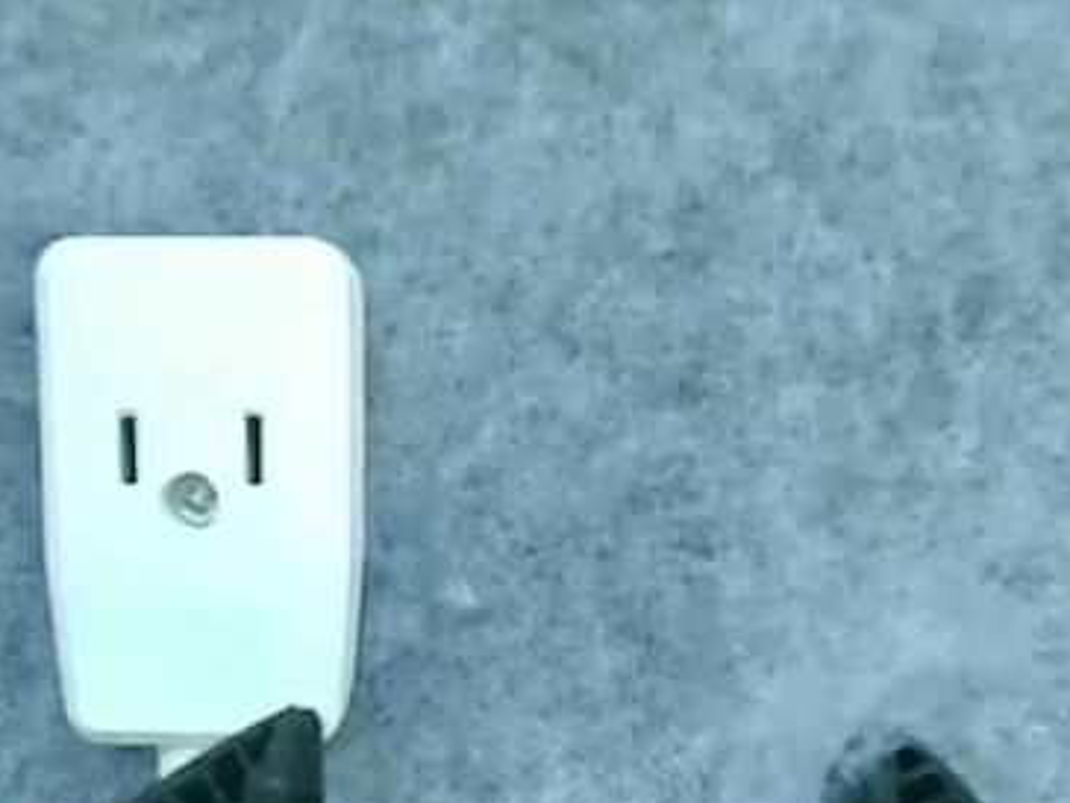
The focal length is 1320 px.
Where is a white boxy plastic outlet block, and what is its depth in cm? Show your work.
Location: (204, 354)
Edges: (45, 495), (362, 490)
Span in pixels = √((362 − 45)² + (495 − 490)²) = 317 px
Real span ≈ 3.0 cm
Depth = focal length × real span / span in pixels = 1320 × 3.0 / 317 = 12.5 cm
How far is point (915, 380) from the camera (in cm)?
14.0
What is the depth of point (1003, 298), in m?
0.139
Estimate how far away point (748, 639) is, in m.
0.144
